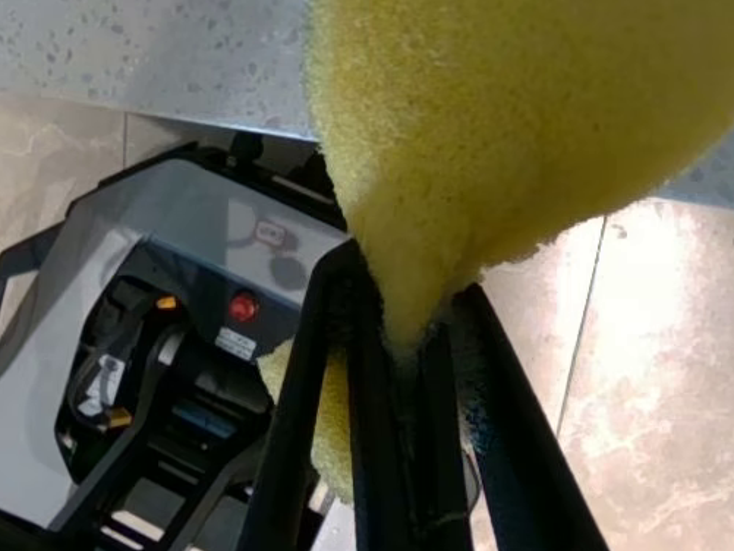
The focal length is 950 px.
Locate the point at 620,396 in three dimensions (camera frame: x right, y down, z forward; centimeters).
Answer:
(29.1, 14.1, 111.6)

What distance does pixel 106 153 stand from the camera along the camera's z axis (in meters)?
1.211

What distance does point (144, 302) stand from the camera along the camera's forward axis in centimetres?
102.5

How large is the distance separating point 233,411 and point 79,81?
76.9 centimetres

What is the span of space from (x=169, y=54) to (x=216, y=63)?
0.048 feet

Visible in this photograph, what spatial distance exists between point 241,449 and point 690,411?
0.515 m

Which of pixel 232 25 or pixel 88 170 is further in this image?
pixel 88 170

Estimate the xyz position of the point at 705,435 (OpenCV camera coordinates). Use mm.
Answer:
(384, 184, 1102)

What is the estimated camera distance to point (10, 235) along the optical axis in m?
1.272

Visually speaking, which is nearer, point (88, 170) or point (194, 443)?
point (194, 443)

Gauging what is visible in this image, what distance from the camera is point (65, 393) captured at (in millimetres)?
1044

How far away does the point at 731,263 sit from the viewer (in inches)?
41.59

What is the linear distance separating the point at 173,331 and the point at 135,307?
5.0cm

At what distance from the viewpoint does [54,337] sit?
103.0 cm

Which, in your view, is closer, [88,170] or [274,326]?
[274,326]

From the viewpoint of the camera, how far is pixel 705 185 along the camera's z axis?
0.253 meters

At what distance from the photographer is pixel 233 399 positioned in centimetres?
102.5
